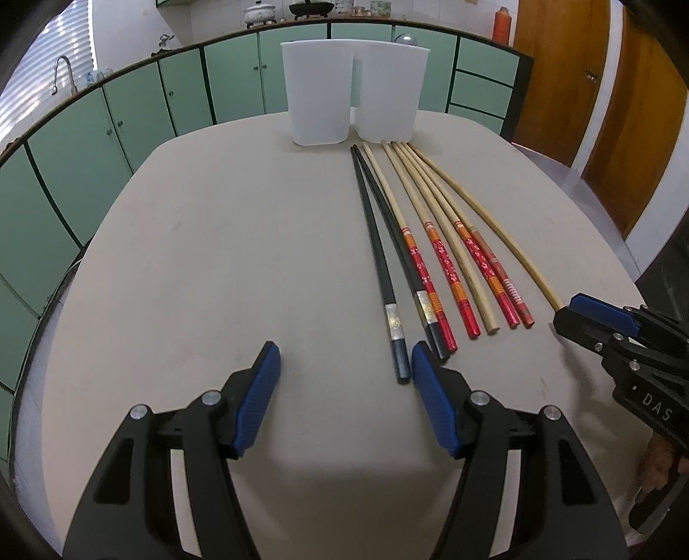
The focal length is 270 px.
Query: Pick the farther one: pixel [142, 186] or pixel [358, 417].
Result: pixel [142, 186]
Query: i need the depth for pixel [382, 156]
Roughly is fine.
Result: 25 cm
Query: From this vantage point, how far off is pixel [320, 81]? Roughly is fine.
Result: 20 cm
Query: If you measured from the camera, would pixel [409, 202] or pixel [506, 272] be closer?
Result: pixel [506, 272]
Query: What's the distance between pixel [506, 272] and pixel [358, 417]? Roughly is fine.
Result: 14 cm
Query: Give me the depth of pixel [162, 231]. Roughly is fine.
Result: 18 cm
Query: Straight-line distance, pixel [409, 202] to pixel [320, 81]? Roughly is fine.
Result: 15 cm
